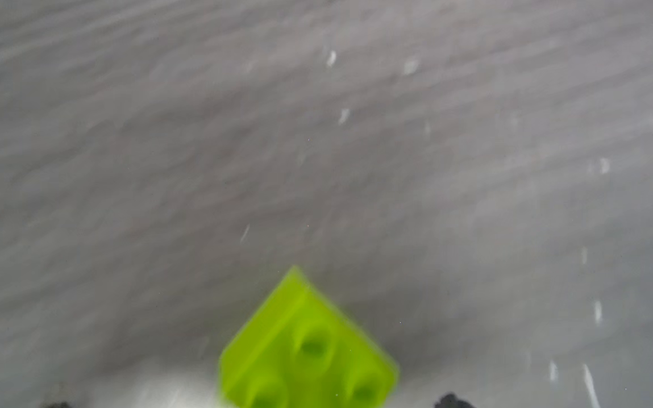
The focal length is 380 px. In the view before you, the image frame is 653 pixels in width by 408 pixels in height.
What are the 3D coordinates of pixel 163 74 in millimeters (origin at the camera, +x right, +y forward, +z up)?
(-41, 90, 31)

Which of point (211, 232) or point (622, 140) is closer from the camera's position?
point (211, 232)

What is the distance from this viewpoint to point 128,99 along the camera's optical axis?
8.8cm

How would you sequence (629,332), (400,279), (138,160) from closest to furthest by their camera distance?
(138,160)
(400,279)
(629,332)

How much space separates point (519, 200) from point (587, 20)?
0.160 ft

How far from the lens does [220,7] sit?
93 mm

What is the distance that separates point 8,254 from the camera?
0.270 feet

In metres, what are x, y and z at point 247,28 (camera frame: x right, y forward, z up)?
(-0.020, 0.095, 0.042)

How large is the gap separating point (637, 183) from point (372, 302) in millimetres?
85

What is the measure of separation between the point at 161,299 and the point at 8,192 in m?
0.046

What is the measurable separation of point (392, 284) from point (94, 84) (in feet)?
0.307

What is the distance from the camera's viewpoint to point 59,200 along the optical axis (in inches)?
3.35

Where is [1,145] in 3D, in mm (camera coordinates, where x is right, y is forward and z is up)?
(-80, 80, 14)

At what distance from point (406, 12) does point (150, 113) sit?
7.1 cm

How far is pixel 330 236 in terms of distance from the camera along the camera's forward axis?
0.350 feet

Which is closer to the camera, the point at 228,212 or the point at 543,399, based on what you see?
the point at 228,212

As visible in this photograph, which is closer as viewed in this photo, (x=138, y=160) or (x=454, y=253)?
(x=138, y=160)

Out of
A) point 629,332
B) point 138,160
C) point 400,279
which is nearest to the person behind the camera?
point 138,160

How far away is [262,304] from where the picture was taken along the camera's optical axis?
0.335 feet

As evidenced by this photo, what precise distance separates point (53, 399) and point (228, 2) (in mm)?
108

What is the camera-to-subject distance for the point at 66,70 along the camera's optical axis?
0.083m

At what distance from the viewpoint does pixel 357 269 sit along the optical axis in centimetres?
11.0

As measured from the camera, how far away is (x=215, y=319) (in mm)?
99
